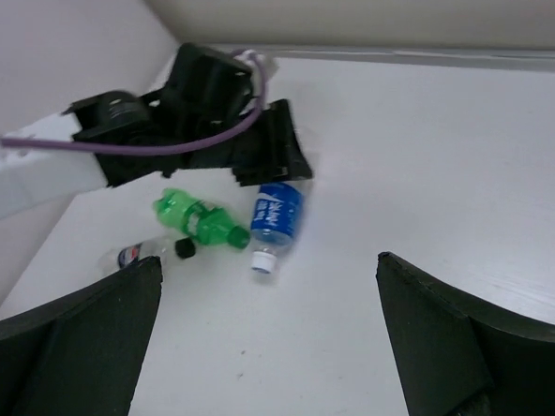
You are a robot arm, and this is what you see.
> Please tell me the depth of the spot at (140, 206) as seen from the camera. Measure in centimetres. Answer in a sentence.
The spot at (140, 206) sits 67.3 cm from the camera.
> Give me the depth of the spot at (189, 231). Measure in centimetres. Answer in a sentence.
The camera is separated from the spot at (189, 231) by 53.7 cm.
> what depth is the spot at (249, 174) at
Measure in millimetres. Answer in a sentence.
The depth of the spot at (249, 174) is 468 mm.
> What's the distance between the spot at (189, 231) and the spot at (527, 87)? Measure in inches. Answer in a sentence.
The distance separating the spot at (189, 231) and the spot at (527, 87) is roughly 19.3 in.
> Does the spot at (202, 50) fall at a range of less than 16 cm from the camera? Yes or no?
no
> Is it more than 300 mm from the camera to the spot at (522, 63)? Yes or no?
yes
